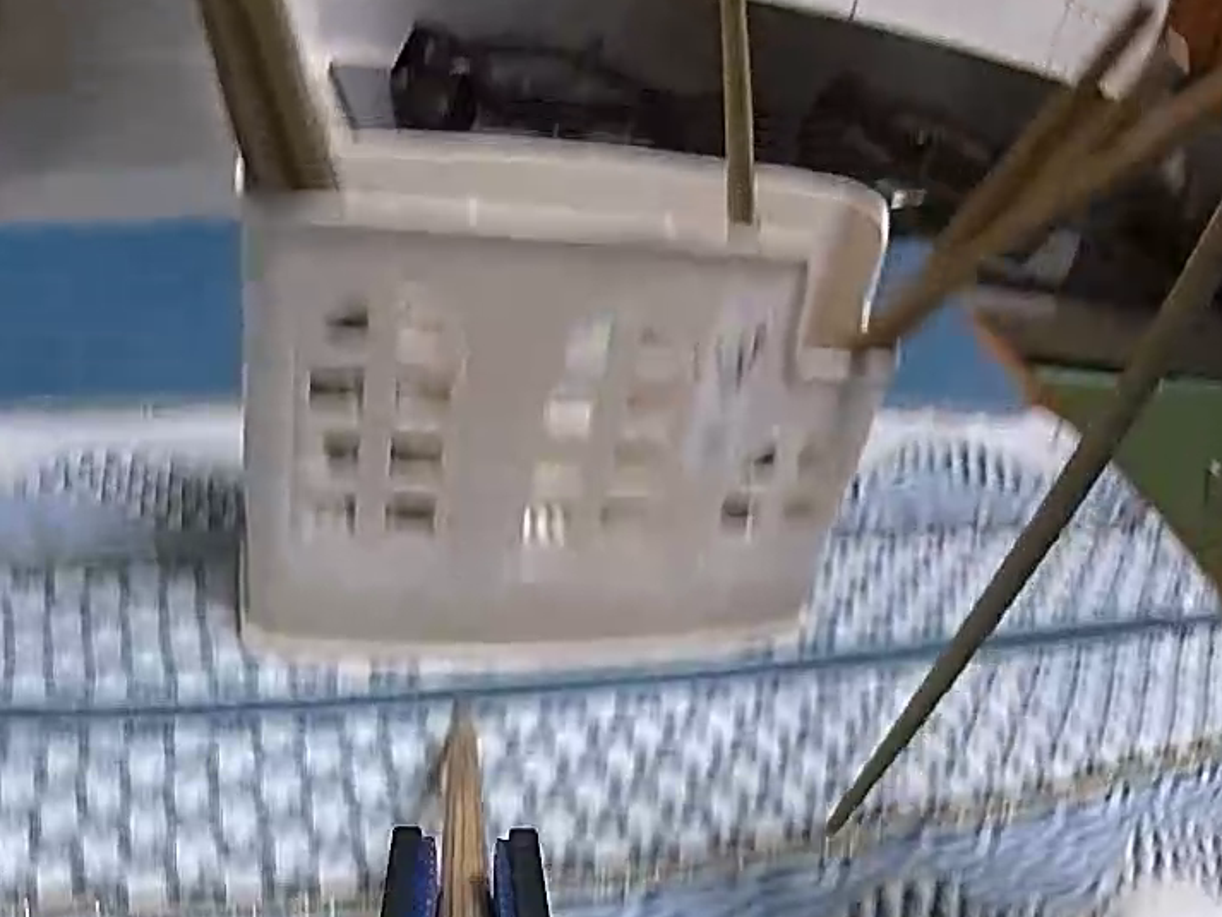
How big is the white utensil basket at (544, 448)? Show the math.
Real size ≈ 16.1 cm
Edges: (563, 144), (563, 665)
Apparent size = 665 − 144 = 521 px
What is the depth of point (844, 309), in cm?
32.0
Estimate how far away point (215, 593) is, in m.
0.341
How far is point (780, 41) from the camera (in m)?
1.024
